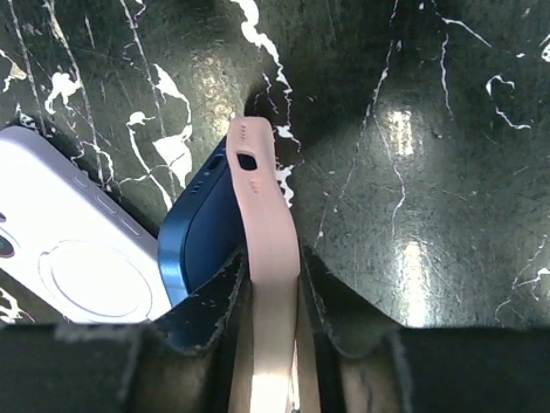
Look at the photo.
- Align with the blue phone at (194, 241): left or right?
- My answer: left.
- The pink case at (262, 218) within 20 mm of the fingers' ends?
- no
